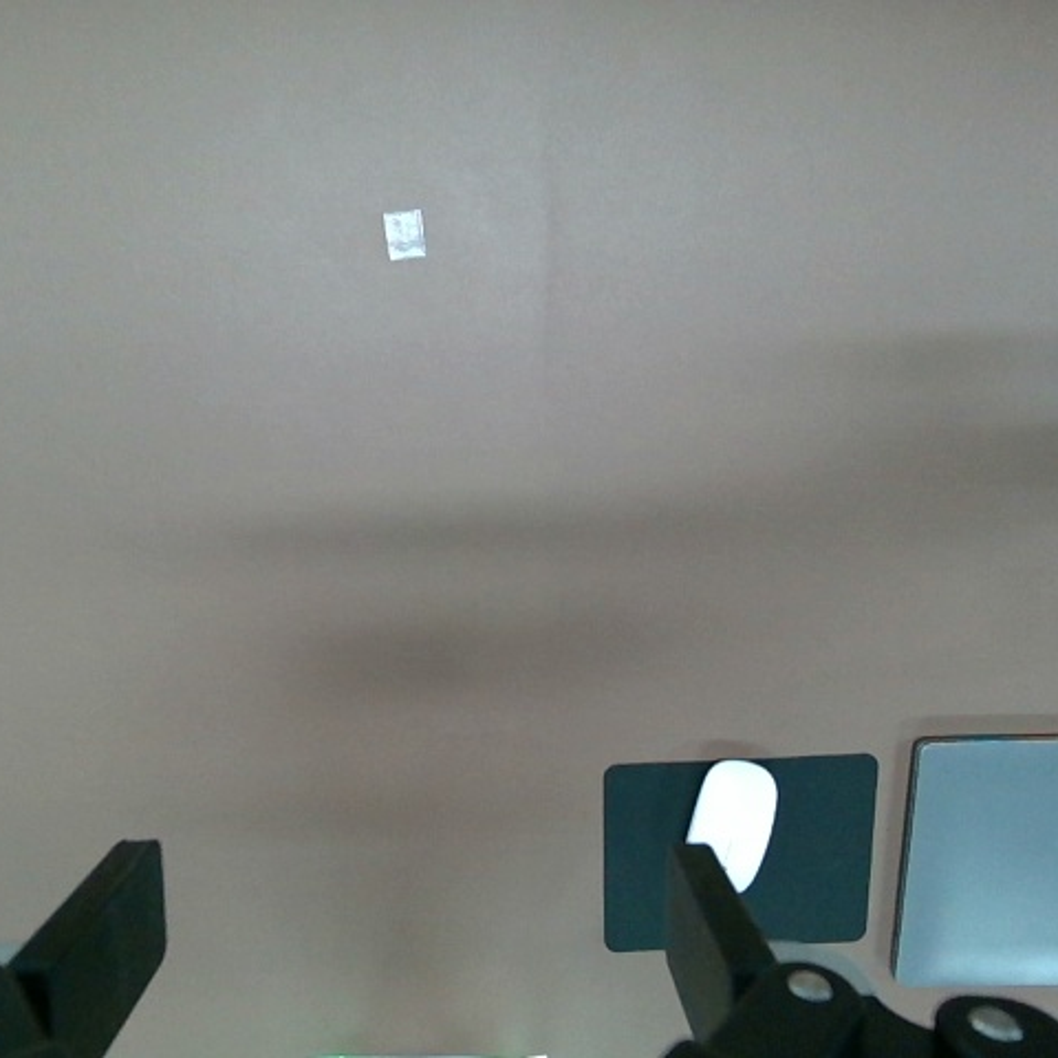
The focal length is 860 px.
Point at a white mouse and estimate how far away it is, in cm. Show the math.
Pixel: (735, 818)
Edge pixels: (696, 810), (769, 834)
Apparent size = √((769 − 696)² + (834 − 810)²) = 77 px
True size ≈ 5.9 cm
Depth = focal length × true size / apparent size = 860 × 5.9 / 77 = 65.9 cm
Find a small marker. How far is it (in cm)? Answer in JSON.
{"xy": [406, 234], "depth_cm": 55.4}
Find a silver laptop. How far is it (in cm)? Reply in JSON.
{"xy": [1034, 860], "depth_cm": 64.7}
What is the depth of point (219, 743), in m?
0.633
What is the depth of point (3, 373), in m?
0.574
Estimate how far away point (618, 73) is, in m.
0.532
